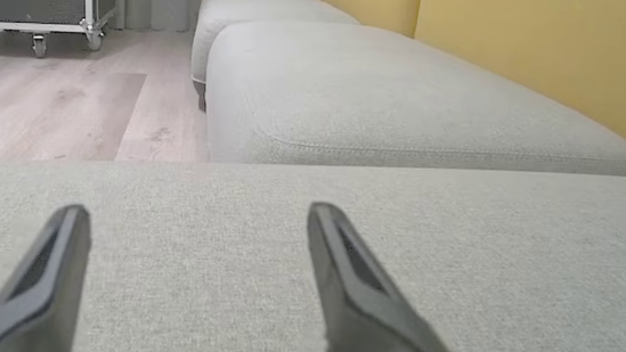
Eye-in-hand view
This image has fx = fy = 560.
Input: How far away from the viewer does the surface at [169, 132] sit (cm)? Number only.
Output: 169.5
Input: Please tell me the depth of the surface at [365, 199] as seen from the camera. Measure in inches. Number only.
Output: 17.5
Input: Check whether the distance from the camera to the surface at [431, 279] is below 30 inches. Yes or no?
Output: Yes
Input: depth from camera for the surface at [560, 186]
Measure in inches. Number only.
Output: 21.1
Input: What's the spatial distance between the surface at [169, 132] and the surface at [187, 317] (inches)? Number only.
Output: 58.3
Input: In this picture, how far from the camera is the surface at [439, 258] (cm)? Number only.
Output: 36.8
